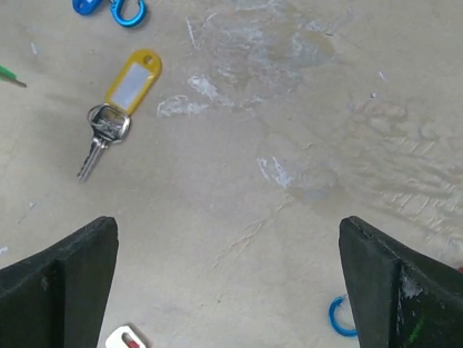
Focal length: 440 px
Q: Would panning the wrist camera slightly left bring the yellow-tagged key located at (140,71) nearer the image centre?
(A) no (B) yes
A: B
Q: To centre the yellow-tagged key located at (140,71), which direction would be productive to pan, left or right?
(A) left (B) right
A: A
